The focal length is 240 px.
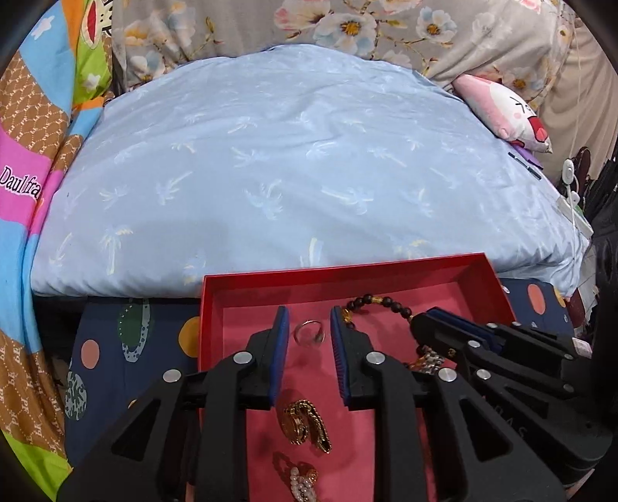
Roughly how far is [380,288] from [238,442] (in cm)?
16.8

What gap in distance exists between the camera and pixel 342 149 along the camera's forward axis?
27.4cm

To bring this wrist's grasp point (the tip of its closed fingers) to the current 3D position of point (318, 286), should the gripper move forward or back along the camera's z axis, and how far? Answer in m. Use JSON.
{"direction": "forward", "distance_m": 0.043}

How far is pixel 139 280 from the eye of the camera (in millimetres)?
152

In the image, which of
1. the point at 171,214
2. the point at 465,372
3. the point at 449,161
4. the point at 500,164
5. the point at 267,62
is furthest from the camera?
the point at 267,62

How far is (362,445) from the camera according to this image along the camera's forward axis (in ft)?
0.413

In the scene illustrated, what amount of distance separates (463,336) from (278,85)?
55.3 cm

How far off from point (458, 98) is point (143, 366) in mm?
1103

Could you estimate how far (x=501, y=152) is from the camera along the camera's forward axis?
429 mm

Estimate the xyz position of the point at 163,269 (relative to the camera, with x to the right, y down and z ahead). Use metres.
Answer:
(-0.111, 0.014, 0.158)

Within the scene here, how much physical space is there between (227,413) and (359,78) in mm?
754

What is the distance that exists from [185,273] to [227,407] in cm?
13.1

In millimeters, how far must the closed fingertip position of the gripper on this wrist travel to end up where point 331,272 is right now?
40

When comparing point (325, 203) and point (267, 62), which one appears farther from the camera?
point (267, 62)

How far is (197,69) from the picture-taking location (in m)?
0.498

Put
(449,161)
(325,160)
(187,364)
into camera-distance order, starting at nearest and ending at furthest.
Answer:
(187,364), (325,160), (449,161)

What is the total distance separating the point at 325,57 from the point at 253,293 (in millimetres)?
784

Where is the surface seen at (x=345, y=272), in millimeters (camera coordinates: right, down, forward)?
(25, 15, 163)

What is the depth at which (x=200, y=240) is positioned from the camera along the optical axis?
6.91 inches

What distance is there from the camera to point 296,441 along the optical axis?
11.7 centimetres

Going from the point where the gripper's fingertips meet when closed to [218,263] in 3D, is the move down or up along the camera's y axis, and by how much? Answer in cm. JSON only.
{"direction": "up", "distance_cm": 2.5}

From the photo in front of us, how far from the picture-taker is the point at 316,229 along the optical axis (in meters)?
0.195

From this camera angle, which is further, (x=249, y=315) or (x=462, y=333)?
(x=249, y=315)

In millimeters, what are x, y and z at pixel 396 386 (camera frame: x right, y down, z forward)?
(27, 42, 62)

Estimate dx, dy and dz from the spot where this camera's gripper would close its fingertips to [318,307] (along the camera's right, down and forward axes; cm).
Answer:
(0.8, 1.1, 5.8)

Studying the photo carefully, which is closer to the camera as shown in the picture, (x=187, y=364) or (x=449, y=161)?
(x=187, y=364)

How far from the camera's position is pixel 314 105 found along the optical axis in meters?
0.359
